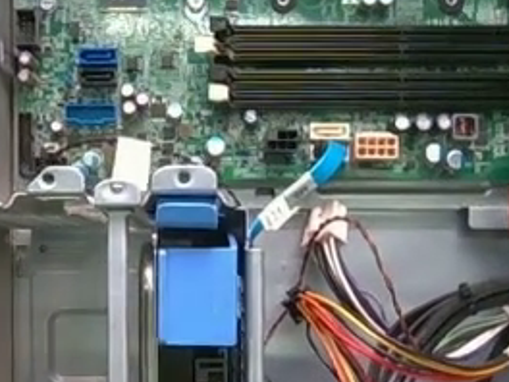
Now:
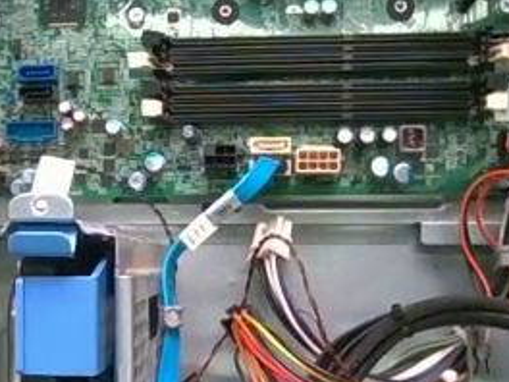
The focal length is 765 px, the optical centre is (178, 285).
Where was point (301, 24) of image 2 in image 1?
[356, 14]
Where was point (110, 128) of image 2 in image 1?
[172, 112]
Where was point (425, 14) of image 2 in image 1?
[474, 8]
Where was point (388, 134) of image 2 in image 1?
[443, 121]
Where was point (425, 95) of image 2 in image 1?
[475, 85]
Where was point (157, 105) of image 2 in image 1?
[223, 90]
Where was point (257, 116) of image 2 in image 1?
[316, 103]
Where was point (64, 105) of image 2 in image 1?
[126, 88]
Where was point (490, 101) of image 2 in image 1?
out of view
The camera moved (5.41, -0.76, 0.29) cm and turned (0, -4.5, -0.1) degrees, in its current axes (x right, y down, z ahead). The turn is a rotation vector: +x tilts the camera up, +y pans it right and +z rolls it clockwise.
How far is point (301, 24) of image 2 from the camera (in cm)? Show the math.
Same point in image 1: (356, 14)
Lens distortion: small
Without the rotation = (356, 14) rotated by (0, 4.5, 0.1) degrees = (421, 8)
Parallax in x = 421 - 301 = 120 px
Pixels from centre = 421 - 178 = 243 px
Depth = (focal length × move right - pixels from centre × move ahead) / parallax = (765 × 5.41 - 243 × 0.29) / 120 = (4138.65 - 70.47) / 120 = 4068.18 / 120 = 33.9 cm
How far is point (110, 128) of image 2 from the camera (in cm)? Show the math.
Same point in image 1: (172, 112)
Lens distortion: small
Without the rotation = (172, 112) rotated by (0, 4.5, 0.1) degrees = (232, 112)
Parallax in x = 232 - 110 = 122 px
Pixels from centre = 232 - 178 = 54 px
Depth = (focal length × move right - pixels from centre × move ahead) / parallax = (765 × 5.41 - 54 × 0.29) / 122 = (4138.65 - 15.66) / 122 = 4122.99 / 122 = 33.8 cm
